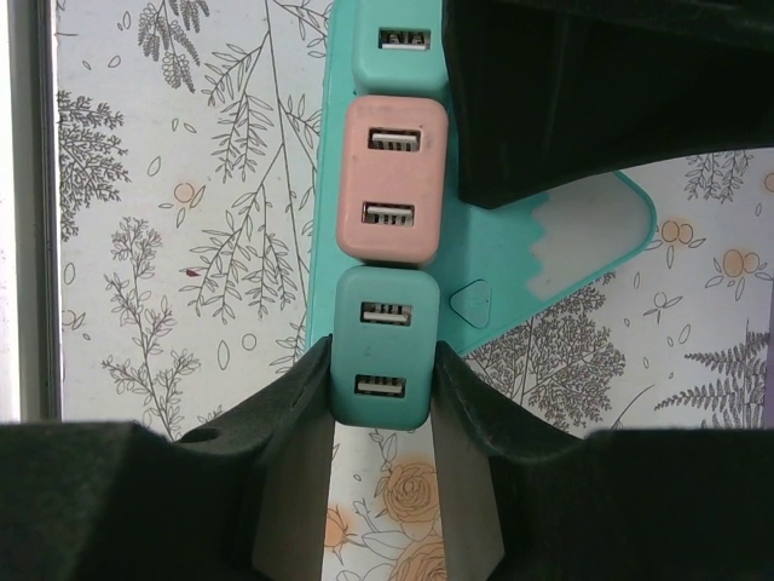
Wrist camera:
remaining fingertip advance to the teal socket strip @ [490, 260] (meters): 0.029
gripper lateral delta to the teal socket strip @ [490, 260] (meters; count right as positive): +0.035
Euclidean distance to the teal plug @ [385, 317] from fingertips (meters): 0.034
